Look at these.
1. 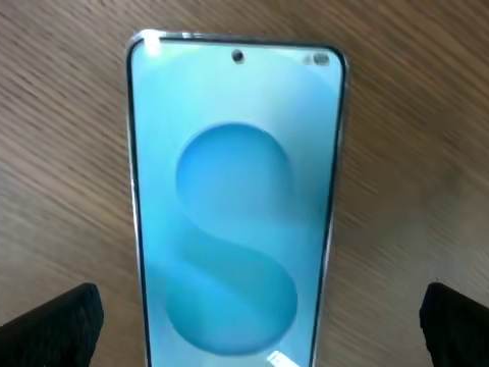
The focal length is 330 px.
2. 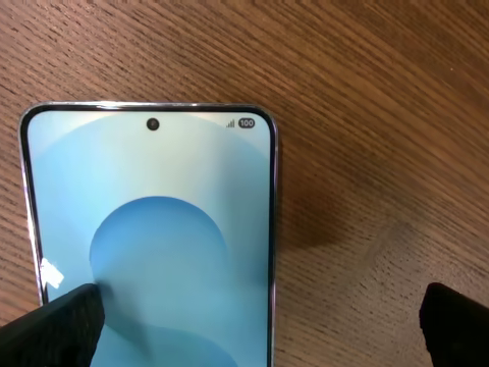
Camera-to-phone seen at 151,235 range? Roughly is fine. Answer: It's 10 cm away.
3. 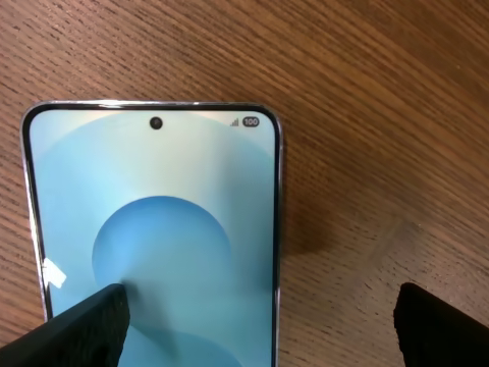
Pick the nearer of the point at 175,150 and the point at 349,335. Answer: The closer one is the point at 175,150.
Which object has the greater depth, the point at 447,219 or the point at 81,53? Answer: The point at 447,219, it's more distant.
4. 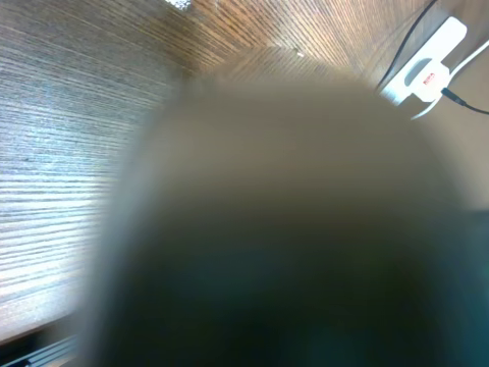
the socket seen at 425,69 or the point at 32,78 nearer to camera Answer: The point at 32,78 is in front.
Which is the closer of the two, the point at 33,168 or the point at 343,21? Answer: The point at 33,168 sits closer.
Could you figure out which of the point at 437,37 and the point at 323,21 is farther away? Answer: The point at 437,37 is farther.
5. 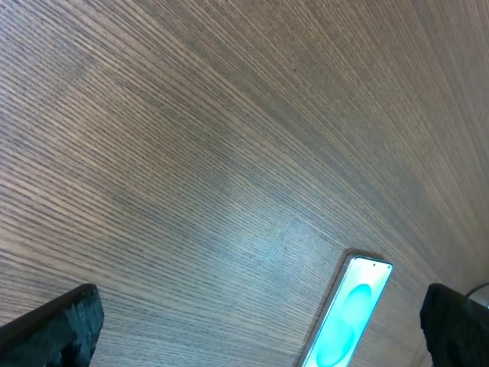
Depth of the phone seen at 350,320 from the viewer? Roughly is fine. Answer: Roughly 31 cm from the viewpoint.
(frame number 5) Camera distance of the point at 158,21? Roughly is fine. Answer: The depth is 16 cm.
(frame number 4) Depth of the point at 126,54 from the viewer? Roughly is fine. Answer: Around 17 cm.
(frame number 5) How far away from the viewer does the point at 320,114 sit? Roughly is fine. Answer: Looks like 23 cm.
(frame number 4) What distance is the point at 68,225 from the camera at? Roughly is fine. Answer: Looks like 25 cm.
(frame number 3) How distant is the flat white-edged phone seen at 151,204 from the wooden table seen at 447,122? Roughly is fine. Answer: My estimate is 10 cm.
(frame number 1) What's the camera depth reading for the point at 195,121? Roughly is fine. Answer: Around 11 cm.
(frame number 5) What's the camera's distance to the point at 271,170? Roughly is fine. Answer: 22 cm or so.
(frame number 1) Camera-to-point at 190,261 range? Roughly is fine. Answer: The depth is 12 cm.
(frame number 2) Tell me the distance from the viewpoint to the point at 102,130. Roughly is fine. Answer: 9 cm or so.
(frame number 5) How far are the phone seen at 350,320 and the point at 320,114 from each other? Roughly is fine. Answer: The distance is about 21 cm.
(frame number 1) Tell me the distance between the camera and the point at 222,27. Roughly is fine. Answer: I'd estimate 11 cm.
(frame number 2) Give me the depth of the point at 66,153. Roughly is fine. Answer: 9 cm.
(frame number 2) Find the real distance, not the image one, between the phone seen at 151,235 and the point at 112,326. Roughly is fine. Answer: My estimate is 3 cm.
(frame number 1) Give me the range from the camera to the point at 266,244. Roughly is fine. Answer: The point at 266,244 sits about 12 cm away.
